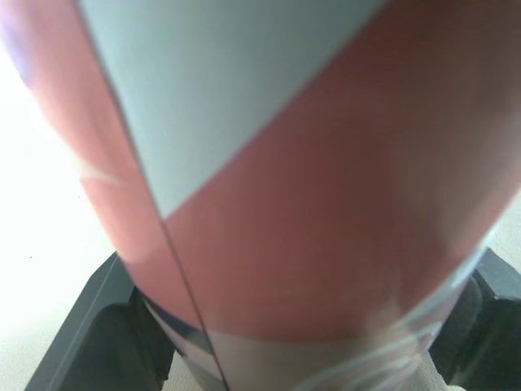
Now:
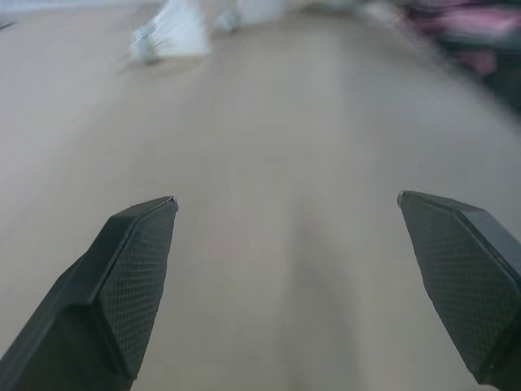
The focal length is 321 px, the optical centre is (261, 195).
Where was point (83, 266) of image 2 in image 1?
on the gripper
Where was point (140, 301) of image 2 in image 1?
on the gripper
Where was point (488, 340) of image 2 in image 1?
on the gripper
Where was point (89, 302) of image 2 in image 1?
on the gripper
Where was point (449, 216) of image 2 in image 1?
on the gripper
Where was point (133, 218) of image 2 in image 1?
on the gripper
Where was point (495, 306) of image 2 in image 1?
on the gripper
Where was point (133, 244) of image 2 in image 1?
on the gripper
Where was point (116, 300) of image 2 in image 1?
on the gripper
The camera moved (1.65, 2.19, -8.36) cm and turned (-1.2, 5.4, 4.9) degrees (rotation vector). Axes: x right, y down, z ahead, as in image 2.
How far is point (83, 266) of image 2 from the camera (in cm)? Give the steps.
Match in image 1: it moves with the camera, so can't triangulate
Depth by eye ≈ 6.1 cm
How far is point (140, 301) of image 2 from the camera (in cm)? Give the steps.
Match in image 1: it moves with the camera, so can't triangulate
Depth by eye ≈ 7.0 cm
